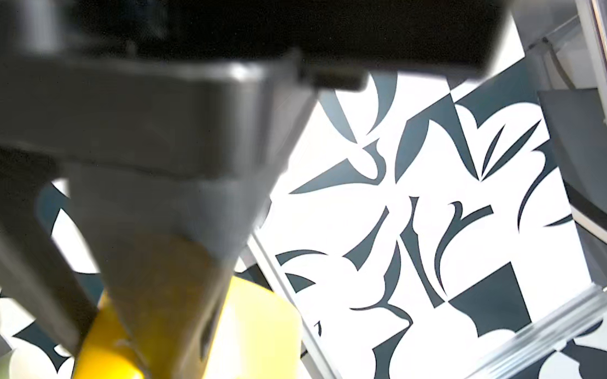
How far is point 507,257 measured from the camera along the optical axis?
80.9 cm

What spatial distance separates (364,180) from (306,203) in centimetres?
10.6

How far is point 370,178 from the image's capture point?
26.74 inches

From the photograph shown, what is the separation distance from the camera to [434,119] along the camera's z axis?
69.9 centimetres

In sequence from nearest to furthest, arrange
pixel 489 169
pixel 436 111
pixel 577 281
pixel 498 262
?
pixel 436 111 < pixel 489 169 < pixel 498 262 < pixel 577 281

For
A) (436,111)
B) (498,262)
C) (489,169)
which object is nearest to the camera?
(436,111)

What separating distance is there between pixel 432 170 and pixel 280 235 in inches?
11.12

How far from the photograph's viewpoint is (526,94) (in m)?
0.75

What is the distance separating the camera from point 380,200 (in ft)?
2.28

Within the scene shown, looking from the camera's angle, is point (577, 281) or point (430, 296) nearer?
point (430, 296)

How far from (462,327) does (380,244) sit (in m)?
0.24

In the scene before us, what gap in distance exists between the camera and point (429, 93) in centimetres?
68.7

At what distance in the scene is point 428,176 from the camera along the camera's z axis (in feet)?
2.35

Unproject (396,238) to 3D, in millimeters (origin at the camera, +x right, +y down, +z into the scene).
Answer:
(151, 83, 720)

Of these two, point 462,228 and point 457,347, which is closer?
point 462,228

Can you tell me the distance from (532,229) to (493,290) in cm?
12.4

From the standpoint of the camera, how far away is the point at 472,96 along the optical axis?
2.347ft

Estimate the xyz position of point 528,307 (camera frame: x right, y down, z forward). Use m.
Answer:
(0.408, 0.213, 0.852)

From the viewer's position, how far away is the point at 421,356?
79.2 cm

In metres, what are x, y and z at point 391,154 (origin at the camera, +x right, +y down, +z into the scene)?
(0.134, -0.054, 0.684)

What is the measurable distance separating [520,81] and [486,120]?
7.9 centimetres

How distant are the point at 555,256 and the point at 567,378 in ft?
0.65
